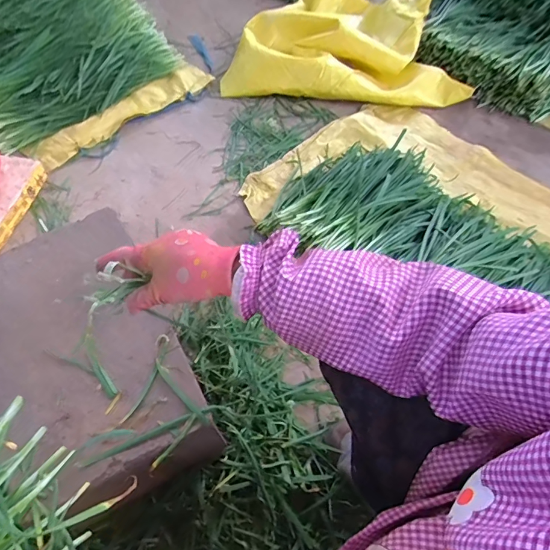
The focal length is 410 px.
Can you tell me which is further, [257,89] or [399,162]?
[257,89]

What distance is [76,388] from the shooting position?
537 mm

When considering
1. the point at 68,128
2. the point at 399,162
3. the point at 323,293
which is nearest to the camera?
the point at 323,293

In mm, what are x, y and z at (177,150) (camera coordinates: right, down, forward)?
(-261, -315, 1110)

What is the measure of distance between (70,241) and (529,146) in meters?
1.134

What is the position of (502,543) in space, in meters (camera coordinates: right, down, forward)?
(0.127, 0.152, 0.220)

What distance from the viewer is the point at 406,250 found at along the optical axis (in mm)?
816

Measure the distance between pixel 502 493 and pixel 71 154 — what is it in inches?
45.97

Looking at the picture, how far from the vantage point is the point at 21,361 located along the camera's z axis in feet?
1.824

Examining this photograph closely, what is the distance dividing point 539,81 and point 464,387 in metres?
1.155

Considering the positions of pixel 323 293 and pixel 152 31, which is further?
pixel 152 31

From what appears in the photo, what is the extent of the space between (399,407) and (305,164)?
2.579 ft

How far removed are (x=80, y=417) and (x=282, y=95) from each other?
1024 millimetres

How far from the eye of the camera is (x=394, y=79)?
126.8 centimetres

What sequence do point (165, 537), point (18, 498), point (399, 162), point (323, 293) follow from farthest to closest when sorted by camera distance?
point (399, 162) → point (165, 537) → point (323, 293) → point (18, 498)

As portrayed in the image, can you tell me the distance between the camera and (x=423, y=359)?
35.3 centimetres

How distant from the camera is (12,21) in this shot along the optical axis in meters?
1.174

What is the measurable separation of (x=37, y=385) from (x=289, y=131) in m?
0.902

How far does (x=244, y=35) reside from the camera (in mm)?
1249

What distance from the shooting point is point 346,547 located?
14.61 inches

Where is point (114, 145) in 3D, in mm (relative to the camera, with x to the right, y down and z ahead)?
(-435, -338, 1127)

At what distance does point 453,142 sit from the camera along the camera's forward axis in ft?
3.790

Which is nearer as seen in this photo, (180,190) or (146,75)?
(180,190)
